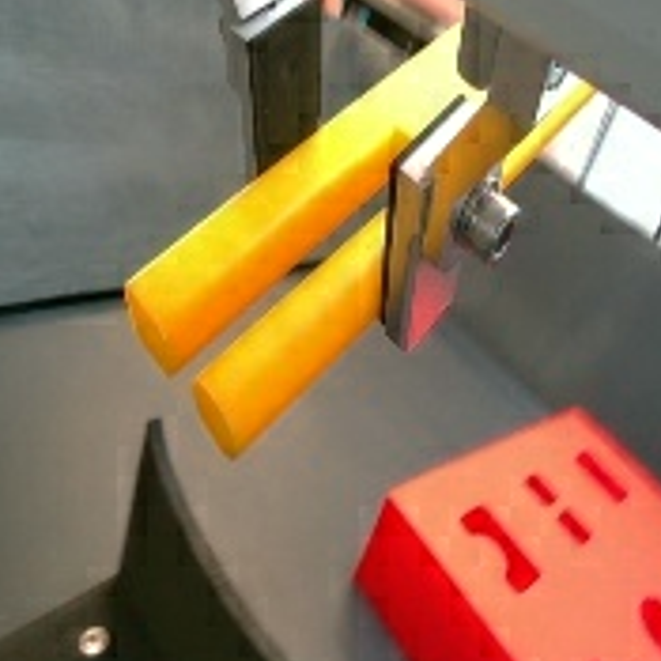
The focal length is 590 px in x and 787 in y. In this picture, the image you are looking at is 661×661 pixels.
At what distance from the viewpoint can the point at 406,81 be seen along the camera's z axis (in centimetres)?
16.0

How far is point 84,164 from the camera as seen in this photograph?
40.9 cm

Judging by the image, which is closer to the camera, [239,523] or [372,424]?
[239,523]

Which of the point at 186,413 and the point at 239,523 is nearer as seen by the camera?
the point at 239,523

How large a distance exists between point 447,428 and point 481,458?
0.113 m

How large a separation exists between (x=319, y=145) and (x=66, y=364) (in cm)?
26.3

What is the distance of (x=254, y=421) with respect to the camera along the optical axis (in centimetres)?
11.5

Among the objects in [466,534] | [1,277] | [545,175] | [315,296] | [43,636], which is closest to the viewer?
[315,296]

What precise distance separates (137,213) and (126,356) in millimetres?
96

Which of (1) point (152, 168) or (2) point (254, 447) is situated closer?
(2) point (254, 447)

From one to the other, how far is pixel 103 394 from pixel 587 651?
0.280 meters

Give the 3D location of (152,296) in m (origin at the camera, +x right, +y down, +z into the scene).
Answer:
(-0.037, -0.005, 0.122)

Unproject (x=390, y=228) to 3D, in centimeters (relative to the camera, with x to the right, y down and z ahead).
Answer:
(1.2, -1.5, 11.7)

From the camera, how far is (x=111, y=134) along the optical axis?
428mm

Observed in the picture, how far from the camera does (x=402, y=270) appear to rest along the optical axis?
0.119 meters

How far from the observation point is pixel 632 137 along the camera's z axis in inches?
50.30

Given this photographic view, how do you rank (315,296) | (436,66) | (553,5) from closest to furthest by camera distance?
(553,5)
(315,296)
(436,66)

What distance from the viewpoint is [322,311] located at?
12.3 centimetres

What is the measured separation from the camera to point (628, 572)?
0.338 m

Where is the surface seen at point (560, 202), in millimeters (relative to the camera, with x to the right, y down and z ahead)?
(215, -90, 558)

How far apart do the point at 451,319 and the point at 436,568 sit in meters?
0.346

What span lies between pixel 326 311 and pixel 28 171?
33.0 centimetres

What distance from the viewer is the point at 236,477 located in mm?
344
